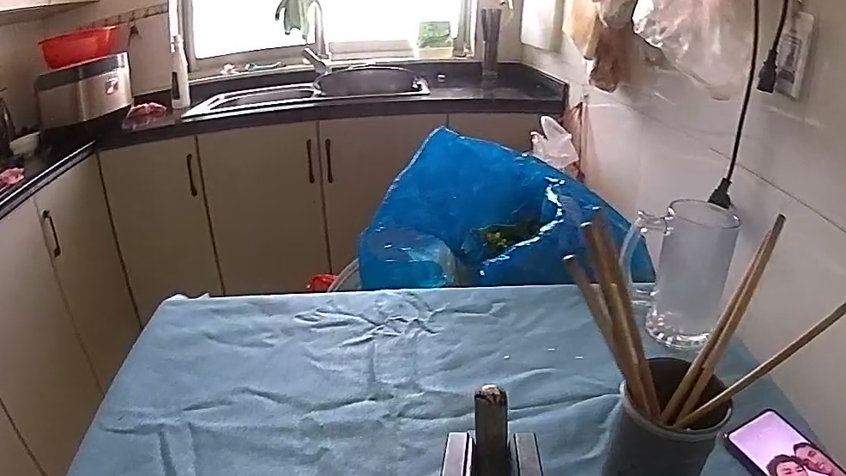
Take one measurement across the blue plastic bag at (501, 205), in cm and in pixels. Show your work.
Physical size ≈ 37.7 cm
Opposite edges: (378, 209), (605, 202)
Size in pixels = √((605 - 378)² + (209 - 202)²) = 227 px
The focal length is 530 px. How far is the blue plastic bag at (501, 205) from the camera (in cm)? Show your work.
Depth = focal length · physical size / size in pixels = 530 · 37.7 / 227 = 88.0 cm
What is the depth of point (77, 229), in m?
1.143
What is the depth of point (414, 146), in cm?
145.0
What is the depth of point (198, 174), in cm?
134.4
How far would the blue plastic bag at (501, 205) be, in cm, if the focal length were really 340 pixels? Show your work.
Depth = focal length · physical size / size in pixels = 340 · 37.7 / 227 = 56.5 cm
